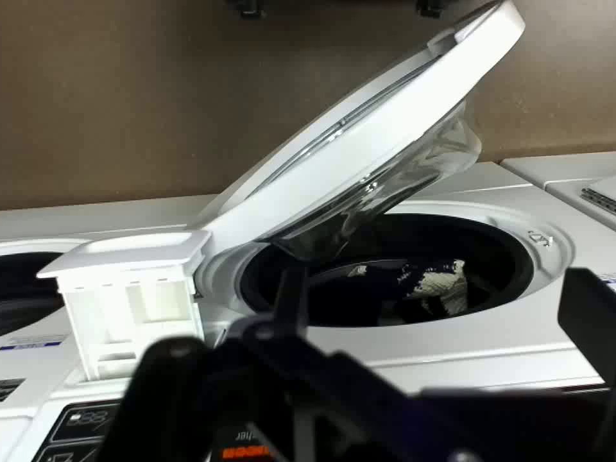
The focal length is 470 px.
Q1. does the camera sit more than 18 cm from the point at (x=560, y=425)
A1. no

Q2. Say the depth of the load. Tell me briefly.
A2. The load is at a depth of 81.8 cm.

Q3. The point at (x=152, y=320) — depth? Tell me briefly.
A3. The depth of the point at (x=152, y=320) is 46.4 cm.

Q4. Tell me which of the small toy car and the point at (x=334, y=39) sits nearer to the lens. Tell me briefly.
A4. I can't tell, because I don't see any small toy car.

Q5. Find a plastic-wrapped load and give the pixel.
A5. I don't see the plastic-wrapped load anywhere in the frame.

